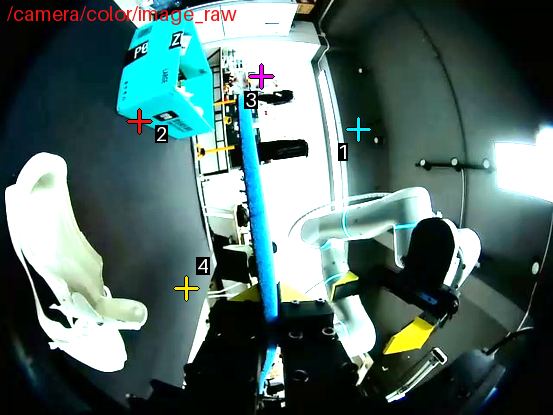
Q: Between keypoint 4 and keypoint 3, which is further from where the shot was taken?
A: keypoint 3
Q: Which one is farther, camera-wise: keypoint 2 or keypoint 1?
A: keypoint 1
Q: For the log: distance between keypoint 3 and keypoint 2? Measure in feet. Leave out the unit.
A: 11.2
